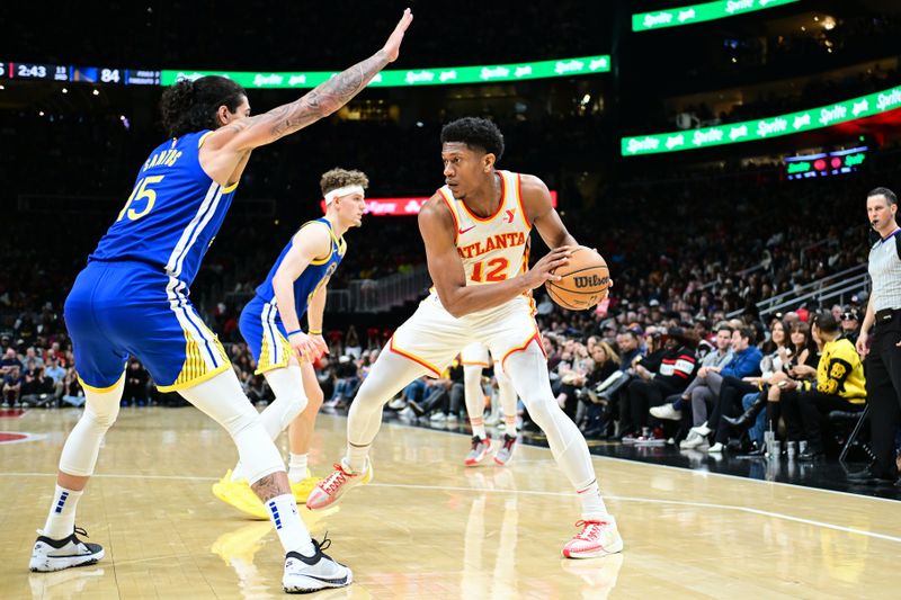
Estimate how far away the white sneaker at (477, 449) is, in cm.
807.8
